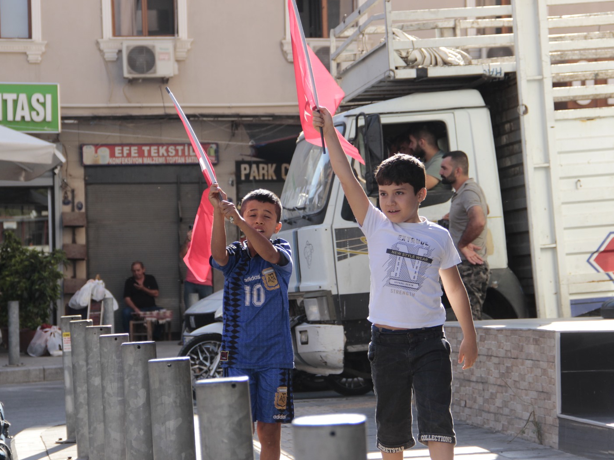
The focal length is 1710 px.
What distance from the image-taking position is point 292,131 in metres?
32.7

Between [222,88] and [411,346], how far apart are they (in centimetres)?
2483

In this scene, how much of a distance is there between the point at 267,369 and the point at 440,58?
7.38 meters

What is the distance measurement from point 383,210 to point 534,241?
660 cm

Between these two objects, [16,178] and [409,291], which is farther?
[16,178]

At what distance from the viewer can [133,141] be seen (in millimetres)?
31413

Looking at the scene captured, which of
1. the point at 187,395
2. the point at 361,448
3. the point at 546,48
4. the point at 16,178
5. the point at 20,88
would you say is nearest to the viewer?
the point at 361,448

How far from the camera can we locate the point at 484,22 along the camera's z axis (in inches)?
616

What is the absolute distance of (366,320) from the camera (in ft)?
48.5

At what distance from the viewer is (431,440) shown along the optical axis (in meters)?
7.35

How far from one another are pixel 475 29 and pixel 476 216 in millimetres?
16162

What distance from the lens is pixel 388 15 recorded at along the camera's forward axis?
14.6 metres

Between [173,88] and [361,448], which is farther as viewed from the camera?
[173,88]

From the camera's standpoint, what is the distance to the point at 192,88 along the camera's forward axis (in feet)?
104

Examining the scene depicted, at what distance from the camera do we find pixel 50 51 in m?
31.1

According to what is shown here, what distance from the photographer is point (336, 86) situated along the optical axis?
9.84 meters

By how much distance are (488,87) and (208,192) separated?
7.41 m

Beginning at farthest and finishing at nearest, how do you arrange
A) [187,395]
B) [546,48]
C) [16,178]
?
[16,178] > [546,48] > [187,395]

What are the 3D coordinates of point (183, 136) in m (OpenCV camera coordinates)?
(-2.28, -1.74, 31.66)

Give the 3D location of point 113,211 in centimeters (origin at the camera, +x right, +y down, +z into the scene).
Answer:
(-354, -34, 3124)

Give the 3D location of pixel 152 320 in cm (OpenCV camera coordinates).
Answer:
(-257, 150, 2845)

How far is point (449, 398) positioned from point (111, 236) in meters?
24.2
